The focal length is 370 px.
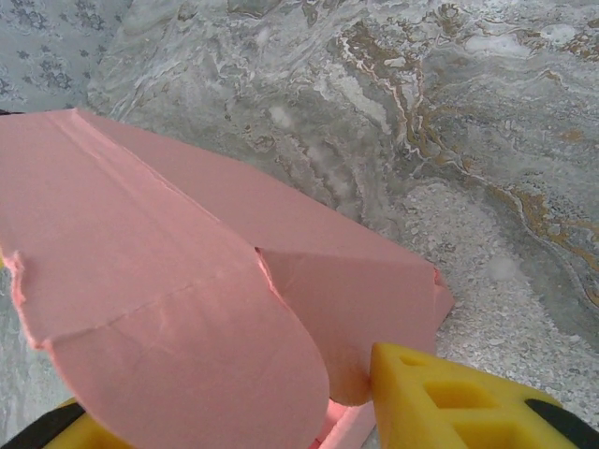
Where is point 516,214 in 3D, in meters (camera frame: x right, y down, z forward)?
(0.106, -0.005, 0.179)

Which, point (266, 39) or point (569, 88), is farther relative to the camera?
point (266, 39)

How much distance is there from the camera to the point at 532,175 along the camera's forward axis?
7.15 inches

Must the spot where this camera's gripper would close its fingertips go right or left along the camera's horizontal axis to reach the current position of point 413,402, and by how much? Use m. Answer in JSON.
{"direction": "right", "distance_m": 0.019}

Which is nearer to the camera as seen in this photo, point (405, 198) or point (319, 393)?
point (319, 393)

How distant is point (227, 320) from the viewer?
0.209 ft

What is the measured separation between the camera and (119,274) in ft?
0.203

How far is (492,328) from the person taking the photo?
0.168m

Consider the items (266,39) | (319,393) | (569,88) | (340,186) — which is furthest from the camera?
(266,39)

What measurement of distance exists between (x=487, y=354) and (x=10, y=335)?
49.4cm

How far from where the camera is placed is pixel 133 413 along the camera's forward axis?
52 mm

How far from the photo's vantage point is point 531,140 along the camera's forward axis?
0.616 feet

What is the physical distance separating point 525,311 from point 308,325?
0.131 metres

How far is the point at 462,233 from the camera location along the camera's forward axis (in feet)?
0.624

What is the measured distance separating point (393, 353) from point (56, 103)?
672 mm

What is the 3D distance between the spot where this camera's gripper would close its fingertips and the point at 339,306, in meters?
0.018

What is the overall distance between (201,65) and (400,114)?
0.841 feet

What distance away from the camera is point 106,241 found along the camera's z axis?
0.225 ft

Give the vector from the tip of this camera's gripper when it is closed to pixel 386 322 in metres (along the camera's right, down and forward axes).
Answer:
(0.023, -0.007, 0.012)

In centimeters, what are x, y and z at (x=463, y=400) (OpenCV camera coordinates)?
(3.3, 3.5, 7.2)

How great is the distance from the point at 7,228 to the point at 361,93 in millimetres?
238

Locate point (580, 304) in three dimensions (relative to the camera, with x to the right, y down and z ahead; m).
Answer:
(0.119, 0.034, 0.154)

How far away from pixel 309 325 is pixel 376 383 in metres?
0.024

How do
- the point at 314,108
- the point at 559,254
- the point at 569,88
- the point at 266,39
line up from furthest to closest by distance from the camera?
the point at 266,39 > the point at 314,108 > the point at 569,88 > the point at 559,254

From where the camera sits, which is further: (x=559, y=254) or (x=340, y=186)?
(x=340, y=186)

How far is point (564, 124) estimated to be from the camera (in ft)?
0.596

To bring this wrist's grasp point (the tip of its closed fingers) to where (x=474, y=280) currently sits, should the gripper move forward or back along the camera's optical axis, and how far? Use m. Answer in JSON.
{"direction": "forward", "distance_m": 0.086}
